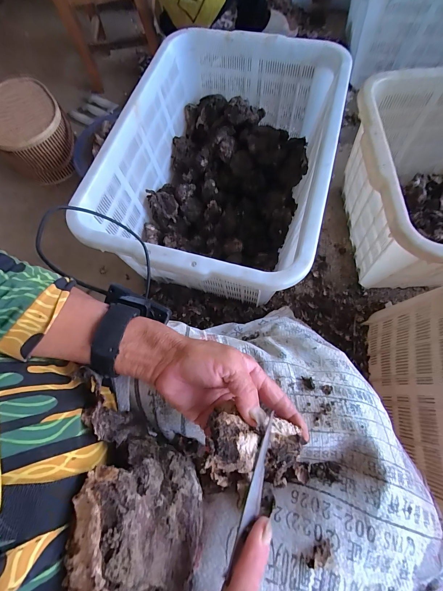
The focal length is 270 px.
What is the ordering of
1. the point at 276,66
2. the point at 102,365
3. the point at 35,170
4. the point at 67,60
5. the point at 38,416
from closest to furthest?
1. the point at 38,416
2. the point at 102,365
3. the point at 276,66
4. the point at 35,170
5. the point at 67,60

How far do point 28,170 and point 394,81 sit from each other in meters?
0.976

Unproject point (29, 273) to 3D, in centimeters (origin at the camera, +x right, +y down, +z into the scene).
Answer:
(-16.9, -1.9, 23.9)

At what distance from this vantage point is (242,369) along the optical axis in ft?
0.739

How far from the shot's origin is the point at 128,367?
24.6 cm

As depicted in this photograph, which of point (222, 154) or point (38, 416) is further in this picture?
point (222, 154)

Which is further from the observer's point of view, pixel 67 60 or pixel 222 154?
pixel 67 60

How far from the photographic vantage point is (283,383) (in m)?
0.270

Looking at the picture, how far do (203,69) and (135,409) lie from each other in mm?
918

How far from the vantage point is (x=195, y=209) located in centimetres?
69.6

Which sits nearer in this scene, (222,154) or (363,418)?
(363,418)

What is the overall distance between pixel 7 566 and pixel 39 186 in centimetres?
103.8

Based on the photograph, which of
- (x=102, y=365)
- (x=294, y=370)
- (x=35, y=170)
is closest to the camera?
(x=102, y=365)

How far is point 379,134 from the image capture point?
0.517 m

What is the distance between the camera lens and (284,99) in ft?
2.563

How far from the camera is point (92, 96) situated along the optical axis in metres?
0.976

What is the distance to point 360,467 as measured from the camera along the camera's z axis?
0.247 metres

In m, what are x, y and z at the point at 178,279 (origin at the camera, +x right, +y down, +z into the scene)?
(-0.103, -0.039, 0.645)

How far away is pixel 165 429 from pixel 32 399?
0.123m

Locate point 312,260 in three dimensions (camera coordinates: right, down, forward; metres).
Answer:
(0.146, -0.056, 0.436)

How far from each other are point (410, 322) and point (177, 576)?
529 mm

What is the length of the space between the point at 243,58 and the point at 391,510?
3.004 feet

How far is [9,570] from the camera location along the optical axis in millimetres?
166
